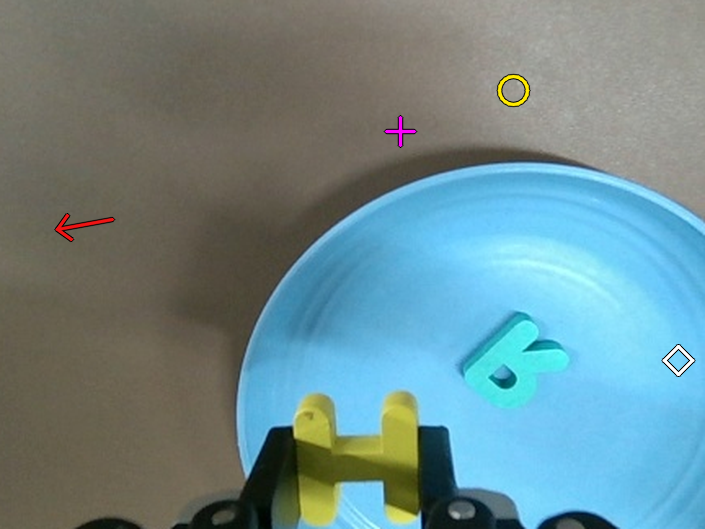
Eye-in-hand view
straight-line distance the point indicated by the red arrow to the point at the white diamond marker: 23.7 centimetres.
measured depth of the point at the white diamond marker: 23.0 centimetres.
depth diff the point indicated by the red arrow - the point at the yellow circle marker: 3.2 centimetres.
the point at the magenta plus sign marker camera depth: 21.9 centimetres.
